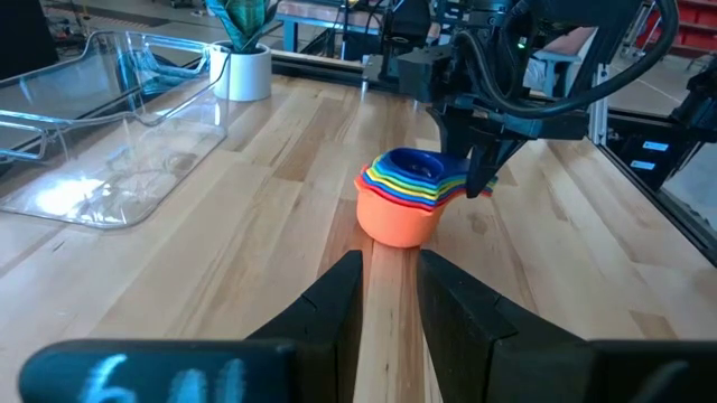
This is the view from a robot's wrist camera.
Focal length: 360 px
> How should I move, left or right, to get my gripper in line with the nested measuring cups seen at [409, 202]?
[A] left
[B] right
[B] right
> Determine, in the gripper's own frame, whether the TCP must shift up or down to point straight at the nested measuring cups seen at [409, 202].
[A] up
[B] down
[B] down
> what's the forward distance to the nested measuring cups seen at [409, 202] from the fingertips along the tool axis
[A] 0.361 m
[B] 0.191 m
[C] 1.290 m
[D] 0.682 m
[B] 0.191 m
